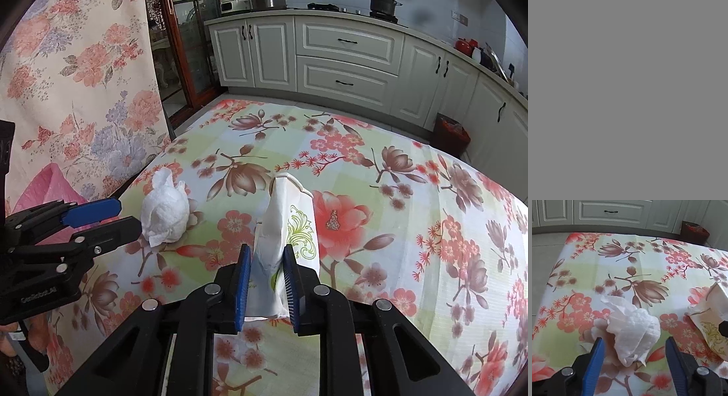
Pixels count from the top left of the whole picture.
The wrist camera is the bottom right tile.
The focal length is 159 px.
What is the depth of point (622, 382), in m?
0.15
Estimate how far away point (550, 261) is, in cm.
113.4
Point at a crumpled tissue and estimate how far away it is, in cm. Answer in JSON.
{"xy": [633, 331], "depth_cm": 14.0}
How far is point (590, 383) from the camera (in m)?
0.07
